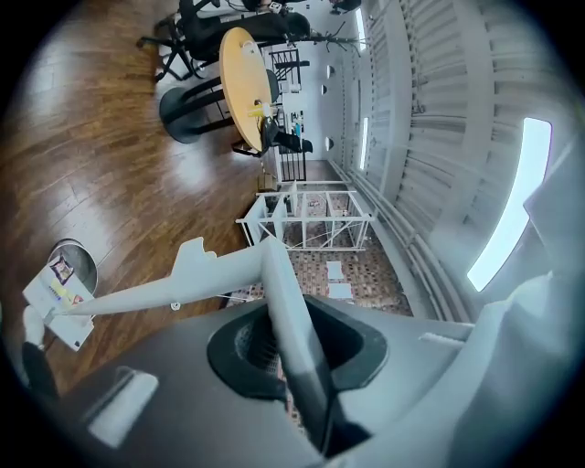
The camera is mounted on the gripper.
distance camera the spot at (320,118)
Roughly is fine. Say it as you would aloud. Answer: Four hundred fourteen centimetres
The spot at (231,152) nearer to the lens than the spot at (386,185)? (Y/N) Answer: Y
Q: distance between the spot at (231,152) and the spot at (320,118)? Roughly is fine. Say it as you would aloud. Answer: Four hundred twenty-two centimetres
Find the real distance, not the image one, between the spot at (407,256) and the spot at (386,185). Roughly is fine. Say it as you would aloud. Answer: One hundred forty-three centimetres
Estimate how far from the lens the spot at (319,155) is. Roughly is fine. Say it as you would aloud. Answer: Five hundred three centimetres
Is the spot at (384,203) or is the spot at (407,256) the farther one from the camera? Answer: The spot at (384,203)
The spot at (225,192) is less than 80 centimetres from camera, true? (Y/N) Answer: N
